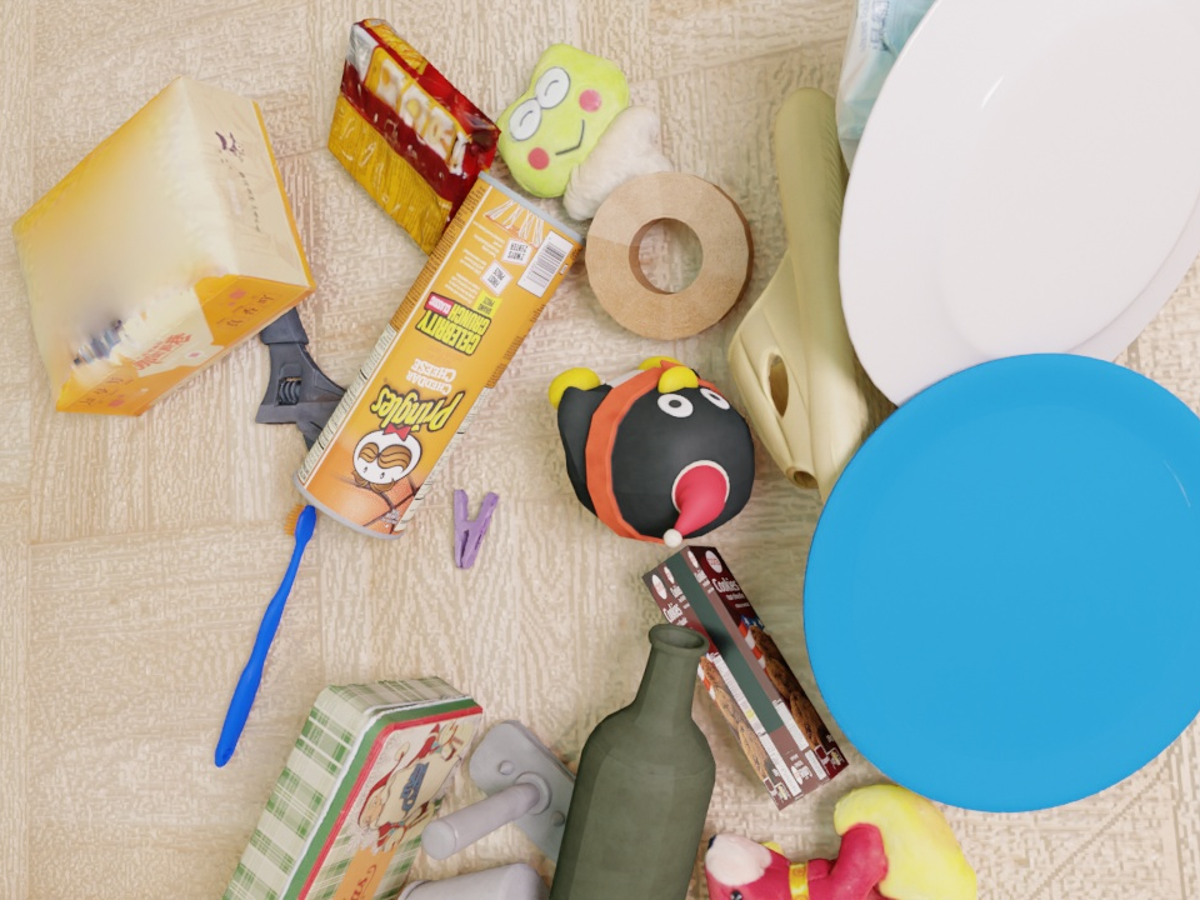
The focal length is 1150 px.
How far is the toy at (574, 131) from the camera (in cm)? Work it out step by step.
Opposite edges: (544, 51), (624, 181)
Real span across the view: about 9.2 cm
Span in pixels = sqrt((624 - 544)^2 + (181 - 51)^2) = 153 px
Distance = focal length * real span / span in pixels = 1150 * 9.2 / 153 = 69.2 cm
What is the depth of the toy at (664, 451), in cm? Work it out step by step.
Opposite edges: (562, 447), (754, 447)
Real span across the view: about 10.3 cm
Span in pixels = 754 - 562 = 192 px
Distance = focal length * real span / span in pixels = 1150 * 10.3 / 192 = 61.7 cm
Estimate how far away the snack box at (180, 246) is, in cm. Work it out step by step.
Opposite edges: (34, 336), (277, 166)
Real span across the view: about 19.3 cm
Span in pixels = sqrt((277 - 34)^2 + (336 - 166)^2) = 297 px
Distance = focal length * real span / span in pixels = 1150 * 19.3 / 297 = 74.7 cm
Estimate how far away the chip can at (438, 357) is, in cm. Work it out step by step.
Opposite edges: (534, 202), (336, 520)
Real span across the view: about 22.6 cm
Span in pixels = sqrt((534 - 336)^2 + (520 - 202)^2) = 375 px
Distance = focal length * real span / span in pixels = 1150 * 22.6 / 375 = 69.3 cm
